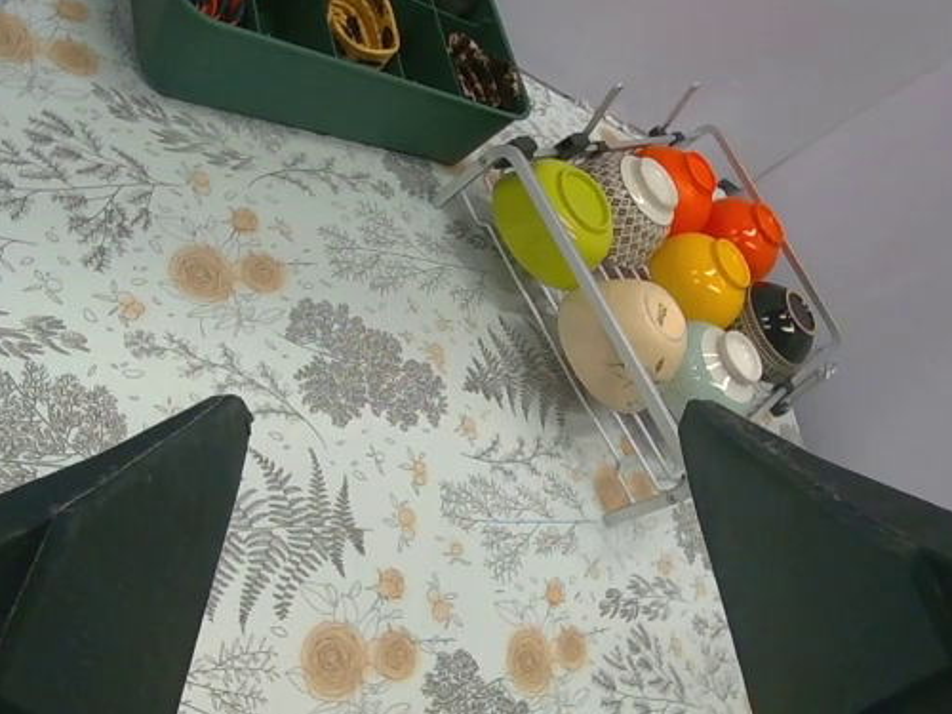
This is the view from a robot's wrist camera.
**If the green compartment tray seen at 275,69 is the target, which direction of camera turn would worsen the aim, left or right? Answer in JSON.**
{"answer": "right"}

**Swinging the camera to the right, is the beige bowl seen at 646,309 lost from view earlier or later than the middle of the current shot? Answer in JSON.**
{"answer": "later"}

